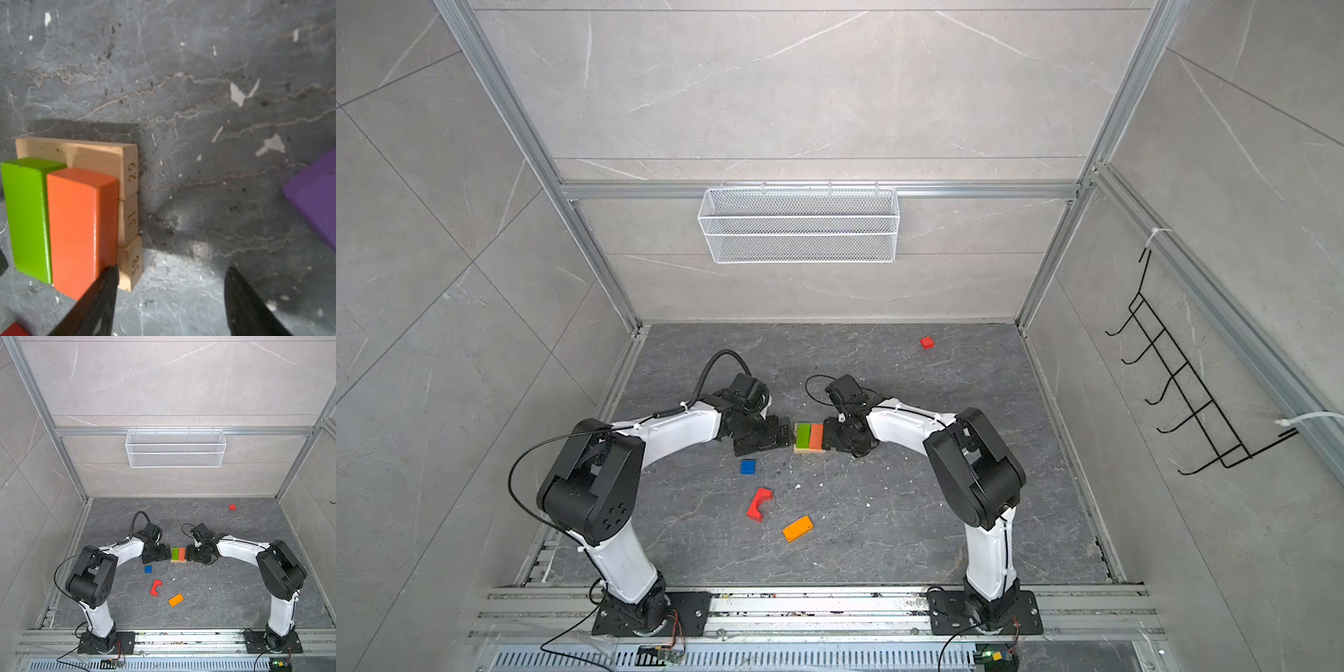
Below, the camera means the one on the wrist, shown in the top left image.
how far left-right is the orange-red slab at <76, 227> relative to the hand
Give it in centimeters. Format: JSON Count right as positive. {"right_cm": -4.2}
